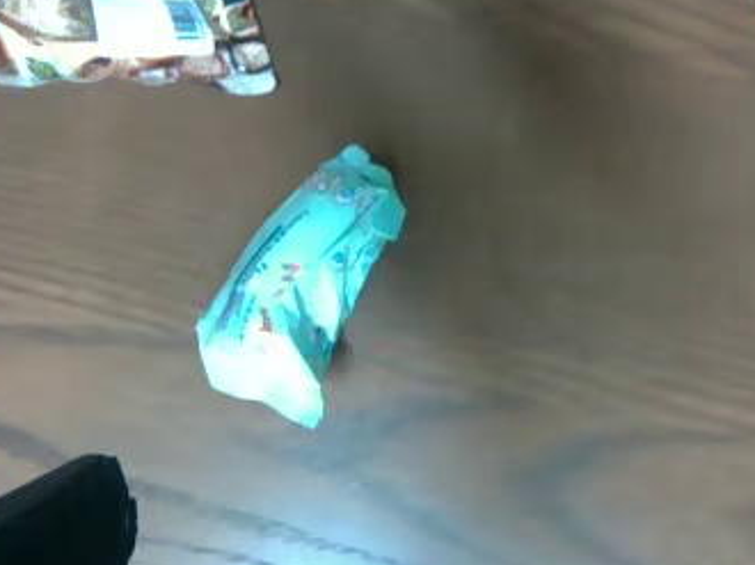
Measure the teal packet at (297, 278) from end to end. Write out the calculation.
Real span ≈ 12.5 cm
Edge pixels: (246, 399), (354, 147)
Span in pixels = √((354 - 246)² + (399 - 147)²) = 274 px
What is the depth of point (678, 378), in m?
0.354
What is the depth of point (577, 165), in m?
0.371
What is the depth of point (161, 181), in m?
0.348
